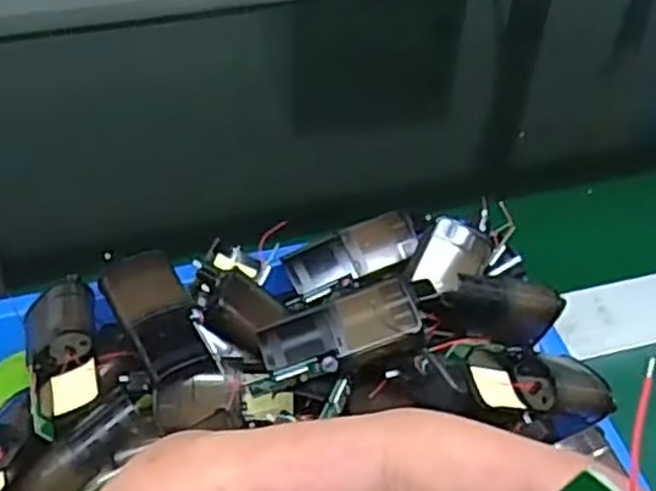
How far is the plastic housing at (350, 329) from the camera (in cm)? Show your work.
Endpoints: (262, 359), (413, 300)
Real size ≈ 7.8 cm
Size in the image = √((413 - 262)² + (359 - 300)²) = 162 px
Focal length ≈ 780 px
Distance from the camera = focal length · real size / size in the image = 780 · 7.8 / 162 = 37.6 cm
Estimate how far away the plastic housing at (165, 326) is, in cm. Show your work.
Endpoints: (124, 258), (190, 376)
Real size ≈ 6.8 cm
Size in the image = √((190 - 124)² + (376 - 258)²) = 135 px
Distance from the camera = focal length · real size / size in the image = 780 · 6.8 / 135 = 39.3 cm
